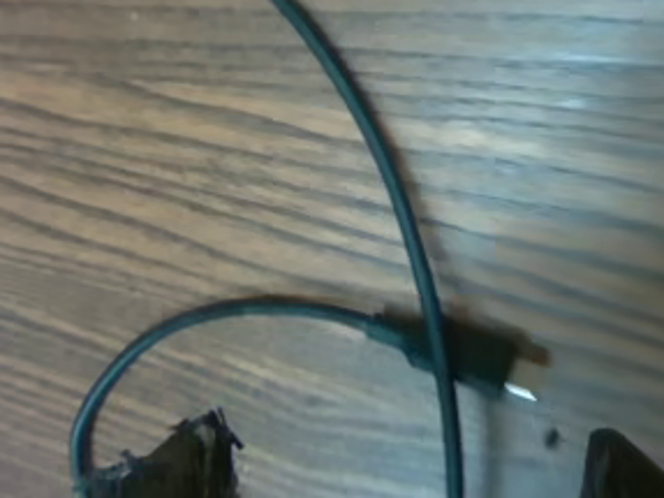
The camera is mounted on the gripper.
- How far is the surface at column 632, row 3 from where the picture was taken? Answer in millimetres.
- roughly 146 millimetres
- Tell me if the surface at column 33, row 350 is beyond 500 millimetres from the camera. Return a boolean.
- false
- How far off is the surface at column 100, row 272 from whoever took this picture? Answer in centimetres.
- roughly 21.6 centimetres
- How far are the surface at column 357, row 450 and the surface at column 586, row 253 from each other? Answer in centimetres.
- roughly 7.7 centimetres
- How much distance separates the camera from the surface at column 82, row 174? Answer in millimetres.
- roughly 212 millimetres
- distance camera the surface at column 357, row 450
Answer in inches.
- roughly 7.6 inches
